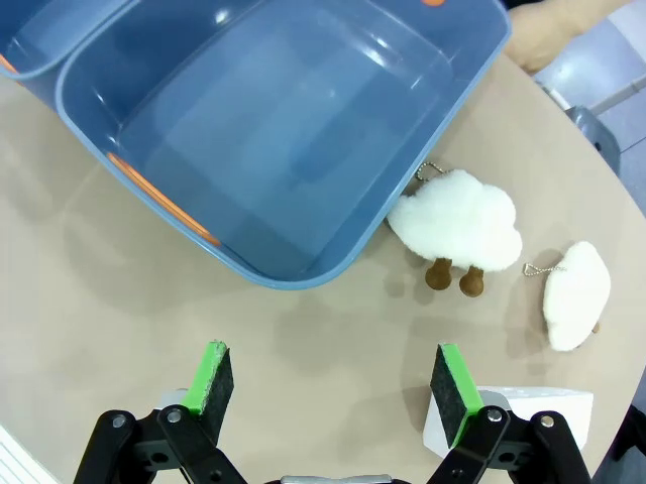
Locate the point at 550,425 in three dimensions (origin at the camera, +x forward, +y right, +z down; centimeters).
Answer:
(8.8, 7.0, 5.4)

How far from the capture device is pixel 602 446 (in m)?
0.28

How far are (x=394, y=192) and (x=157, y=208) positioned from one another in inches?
4.46

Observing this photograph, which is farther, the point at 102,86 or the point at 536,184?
the point at 536,184

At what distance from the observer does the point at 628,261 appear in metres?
0.32

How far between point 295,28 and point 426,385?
315 mm

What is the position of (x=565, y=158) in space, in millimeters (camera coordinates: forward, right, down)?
(317, 254, -95)

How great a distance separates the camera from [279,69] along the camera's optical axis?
10.65 inches

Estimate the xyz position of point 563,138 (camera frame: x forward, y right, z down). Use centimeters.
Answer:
(32.1, 25.8, -11.9)

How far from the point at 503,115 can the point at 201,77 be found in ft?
0.91

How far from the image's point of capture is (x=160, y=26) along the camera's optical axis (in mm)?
202

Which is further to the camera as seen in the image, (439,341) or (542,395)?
(439,341)

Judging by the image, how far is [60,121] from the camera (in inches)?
9.53

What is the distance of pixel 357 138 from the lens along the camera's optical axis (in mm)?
272

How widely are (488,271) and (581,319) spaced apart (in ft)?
0.32

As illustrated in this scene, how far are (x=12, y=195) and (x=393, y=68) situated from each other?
0.35 meters

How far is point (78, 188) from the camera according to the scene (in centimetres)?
23.9

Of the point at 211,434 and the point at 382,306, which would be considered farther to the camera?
the point at 382,306

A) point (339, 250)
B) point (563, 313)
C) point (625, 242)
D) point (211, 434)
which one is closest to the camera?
point (211, 434)

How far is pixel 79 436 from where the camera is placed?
0.698ft

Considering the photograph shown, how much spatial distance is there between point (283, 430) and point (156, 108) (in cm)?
26.1

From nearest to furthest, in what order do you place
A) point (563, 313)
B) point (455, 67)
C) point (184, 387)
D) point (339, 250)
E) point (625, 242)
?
point (339, 250) → point (184, 387) → point (563, 313) → point (455, 67) → point (625, 242)

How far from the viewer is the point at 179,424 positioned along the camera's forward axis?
9.3 centimetres
